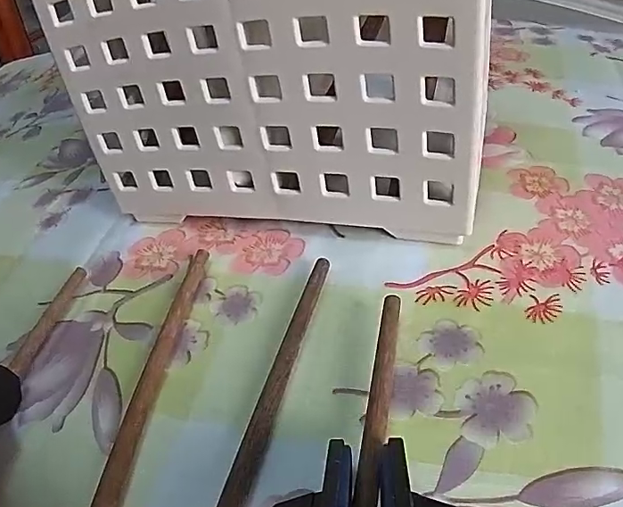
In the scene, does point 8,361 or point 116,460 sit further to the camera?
point 8,361

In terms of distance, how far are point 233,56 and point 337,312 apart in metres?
0.085

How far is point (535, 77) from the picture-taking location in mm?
278

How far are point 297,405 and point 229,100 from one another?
95 millimetres

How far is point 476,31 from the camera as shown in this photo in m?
0.130

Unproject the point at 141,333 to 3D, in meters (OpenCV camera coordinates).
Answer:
(-0.058, 0.026, 0.179)

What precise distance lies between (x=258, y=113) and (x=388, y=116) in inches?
1.61

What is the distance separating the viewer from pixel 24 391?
6.60 inches

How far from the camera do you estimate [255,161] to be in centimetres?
18.3

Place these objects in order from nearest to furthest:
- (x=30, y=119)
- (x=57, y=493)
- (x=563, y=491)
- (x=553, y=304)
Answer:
(x=563, y=491), (x=57, y=493), (x=553, y=304), (x=30, y=119)

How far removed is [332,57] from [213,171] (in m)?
0.065

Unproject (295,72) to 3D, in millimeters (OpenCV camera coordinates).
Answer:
(-5, -53, 155)

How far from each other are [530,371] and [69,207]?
0.215 m

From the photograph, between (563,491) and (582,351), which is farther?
(582,351)

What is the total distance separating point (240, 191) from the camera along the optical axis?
196 mm

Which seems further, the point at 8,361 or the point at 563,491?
the point at 8,361

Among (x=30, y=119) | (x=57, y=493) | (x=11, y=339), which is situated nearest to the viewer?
(x=57, y=493)

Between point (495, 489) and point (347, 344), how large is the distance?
0.062 metres

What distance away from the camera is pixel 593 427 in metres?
0.128

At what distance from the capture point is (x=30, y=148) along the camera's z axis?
1.026 feet

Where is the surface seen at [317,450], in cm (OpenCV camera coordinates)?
(0.1, 5.1, 13.7)

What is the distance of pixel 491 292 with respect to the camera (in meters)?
0.168

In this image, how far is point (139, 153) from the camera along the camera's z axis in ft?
0.640
